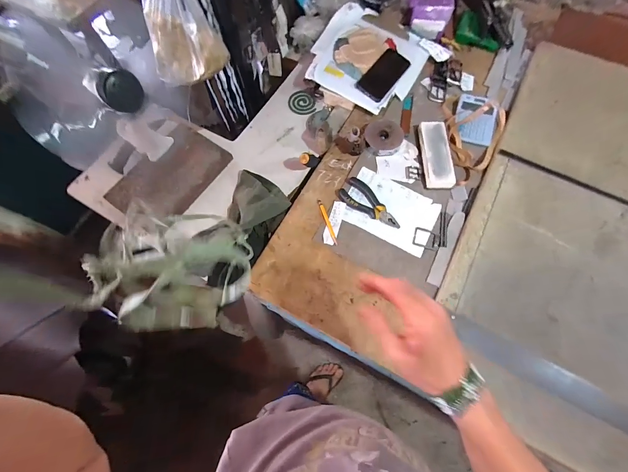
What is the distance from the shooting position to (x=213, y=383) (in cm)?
138.0

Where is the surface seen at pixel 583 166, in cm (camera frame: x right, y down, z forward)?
(64.5, -16.6, 66.9)

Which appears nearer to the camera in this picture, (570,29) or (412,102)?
(412,102)

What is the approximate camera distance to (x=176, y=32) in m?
0.647

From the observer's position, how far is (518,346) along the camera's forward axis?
536 mm

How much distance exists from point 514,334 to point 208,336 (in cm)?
129.8

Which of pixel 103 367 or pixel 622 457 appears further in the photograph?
pixel 103 367

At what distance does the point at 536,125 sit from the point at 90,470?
103.9 centimetres

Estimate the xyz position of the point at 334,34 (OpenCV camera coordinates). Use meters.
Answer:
(0.059, -0.571, 0.792)

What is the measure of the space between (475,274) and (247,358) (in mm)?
1280

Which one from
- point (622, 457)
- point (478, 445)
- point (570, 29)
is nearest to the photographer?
point (478, 445)

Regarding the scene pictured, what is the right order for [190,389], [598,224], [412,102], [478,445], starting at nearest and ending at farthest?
[478,445] < [598,224] < [412,102] < [190,389]

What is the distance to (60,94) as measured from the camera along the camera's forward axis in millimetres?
1204

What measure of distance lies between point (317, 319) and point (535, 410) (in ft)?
1.387

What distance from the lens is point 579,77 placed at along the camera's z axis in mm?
741

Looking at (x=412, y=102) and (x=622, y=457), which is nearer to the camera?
(x=622, y=457)

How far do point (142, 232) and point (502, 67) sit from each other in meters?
1.083

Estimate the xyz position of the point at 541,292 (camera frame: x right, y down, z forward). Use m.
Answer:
(0.458, 0.112, 0.562)

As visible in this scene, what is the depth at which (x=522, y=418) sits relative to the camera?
19.66 inches

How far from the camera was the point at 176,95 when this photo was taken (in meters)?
1.192

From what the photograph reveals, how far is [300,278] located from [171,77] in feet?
1.988

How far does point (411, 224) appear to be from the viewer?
2.104 feet

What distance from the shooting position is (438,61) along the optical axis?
0.805 metres
